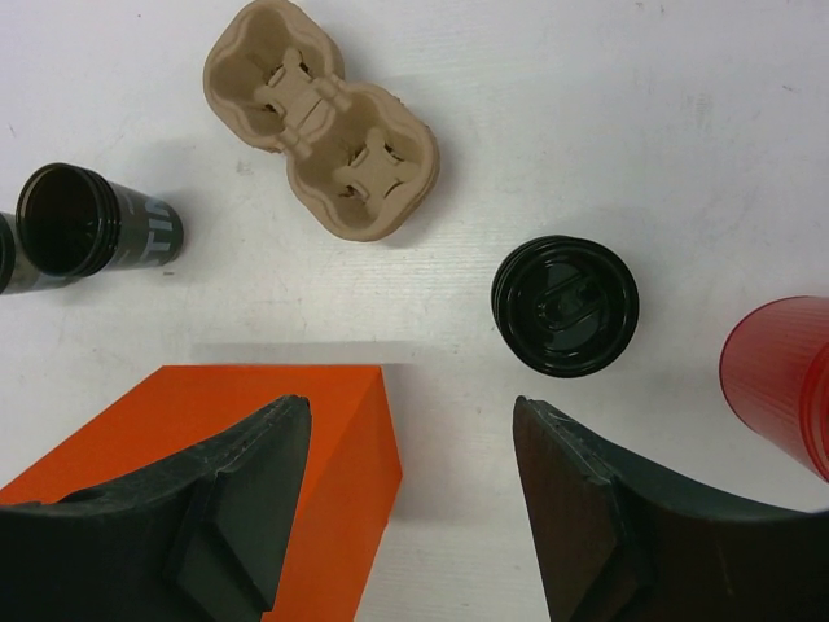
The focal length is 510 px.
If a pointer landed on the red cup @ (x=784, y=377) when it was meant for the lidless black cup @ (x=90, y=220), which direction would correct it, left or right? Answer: left
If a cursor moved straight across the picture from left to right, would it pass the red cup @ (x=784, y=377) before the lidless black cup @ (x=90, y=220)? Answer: no
